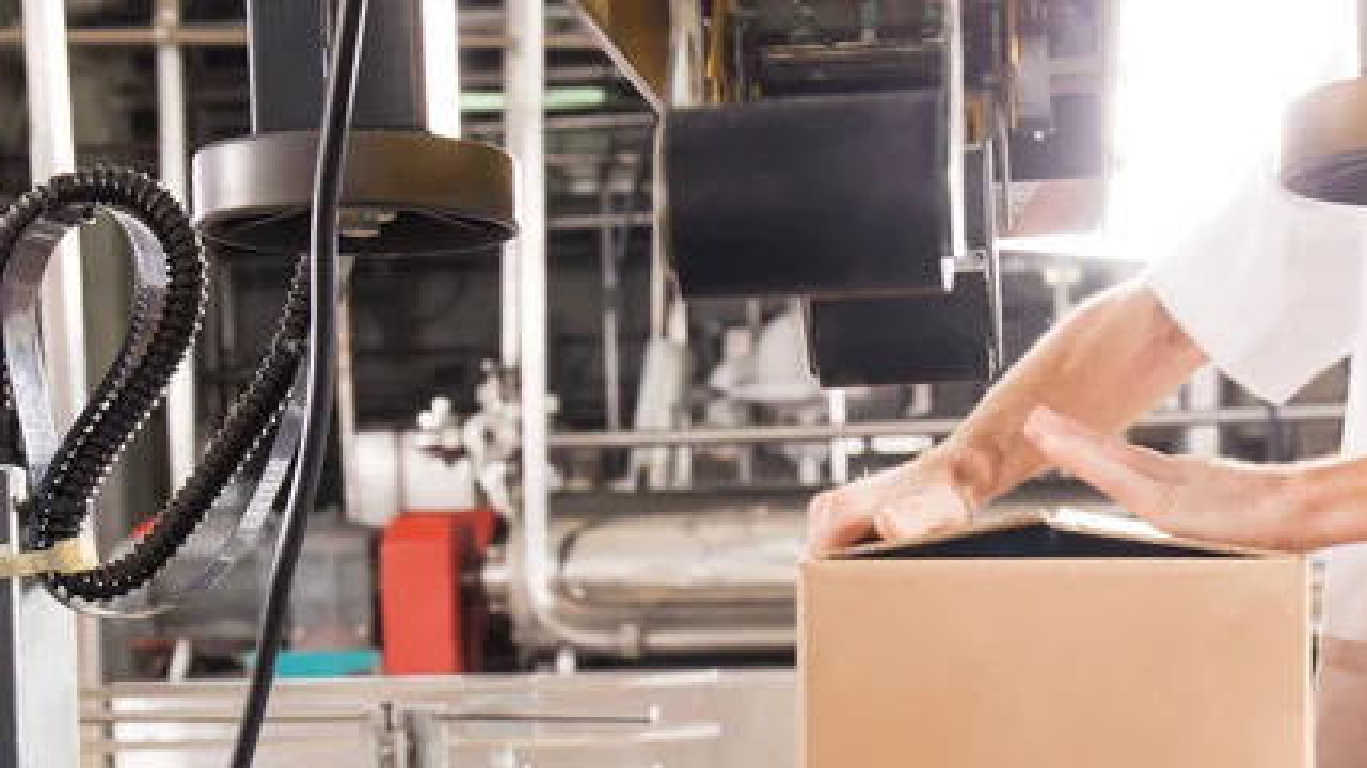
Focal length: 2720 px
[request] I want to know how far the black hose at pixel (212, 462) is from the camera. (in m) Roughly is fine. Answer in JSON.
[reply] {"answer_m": 1.5}
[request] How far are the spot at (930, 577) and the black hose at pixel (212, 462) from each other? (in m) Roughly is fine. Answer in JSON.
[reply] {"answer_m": 0.6}
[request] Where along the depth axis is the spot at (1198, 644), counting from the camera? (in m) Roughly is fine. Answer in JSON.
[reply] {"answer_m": 1.8}
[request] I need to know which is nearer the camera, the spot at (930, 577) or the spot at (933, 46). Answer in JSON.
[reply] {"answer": "spot at (933, 46)"}
